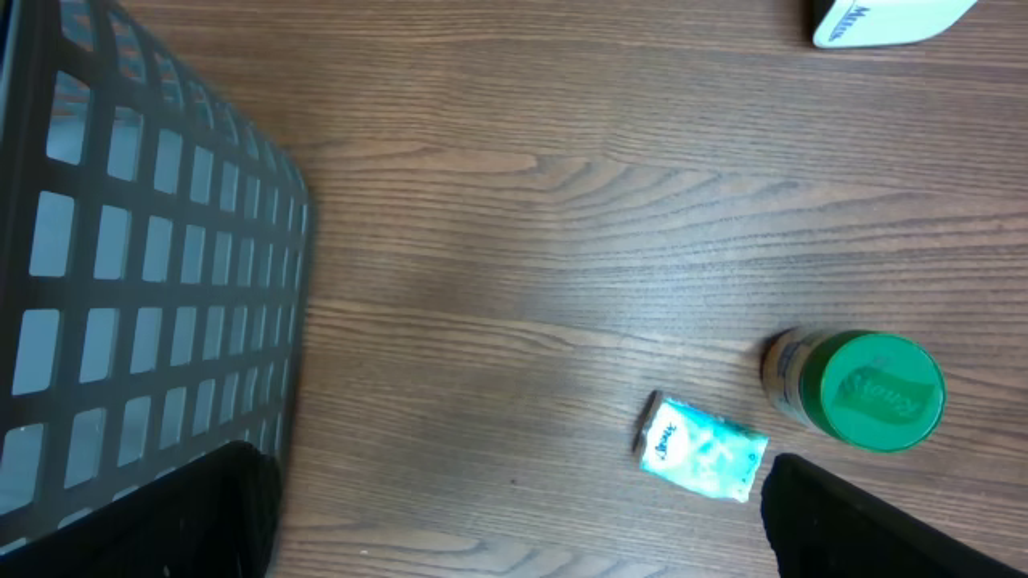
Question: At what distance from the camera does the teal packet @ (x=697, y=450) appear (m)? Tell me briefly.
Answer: From where the picture was taken, the teal packet @ (x=697, y=450) is about 0.343 meters away.

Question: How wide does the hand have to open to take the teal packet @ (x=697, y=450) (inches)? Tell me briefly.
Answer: To grasp the teal packet @ (x=697, y=450), the gripper must open about 2.0 inches.

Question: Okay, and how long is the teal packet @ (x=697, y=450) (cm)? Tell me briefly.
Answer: Physically, the teal packet @ (x=697, y=450) is about 7.7 centimeters in length.

